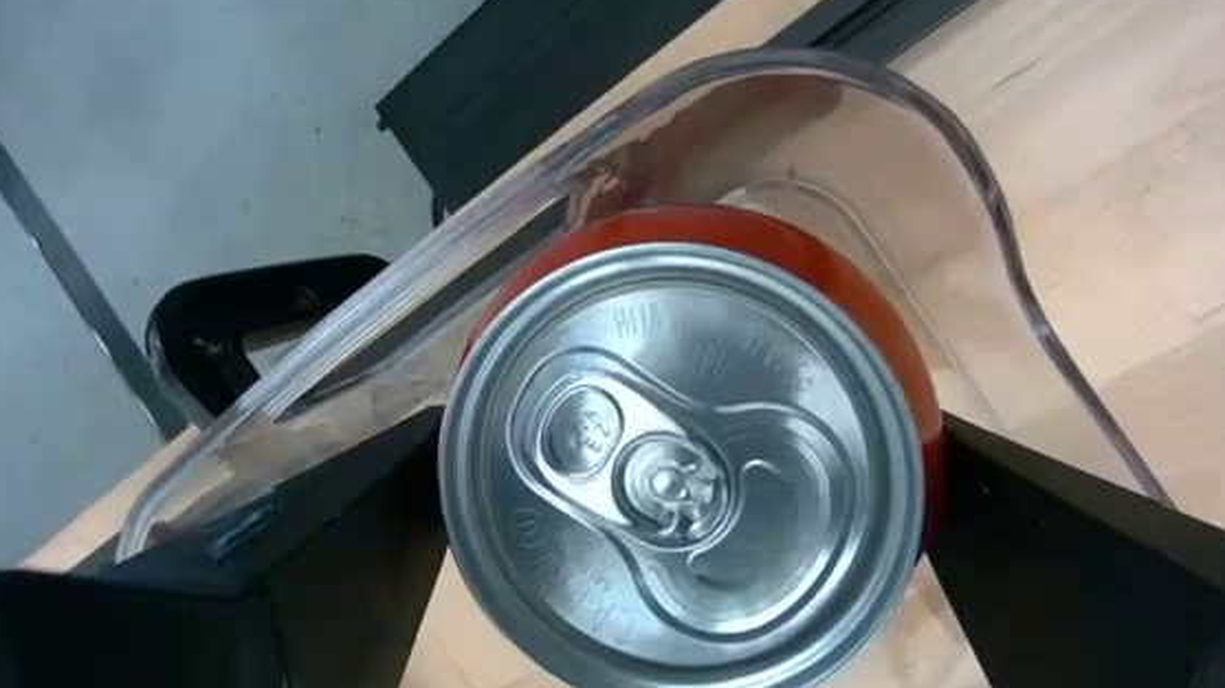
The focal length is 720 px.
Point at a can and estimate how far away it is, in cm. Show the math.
Pixel: (691, 409)
Opposite edges: (440, 450), (920, 460)
Span in pixels = sqrt((920 - 440)**2 + (460 - 450)**2) = 480 px
True span ~ 5.6 cm
Depth = focal length * true span / span in pixels = 720 * 5.6 / 480 = 8.4 cm
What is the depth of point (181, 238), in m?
1.130
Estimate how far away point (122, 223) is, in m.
1.160
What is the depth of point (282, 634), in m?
0.062
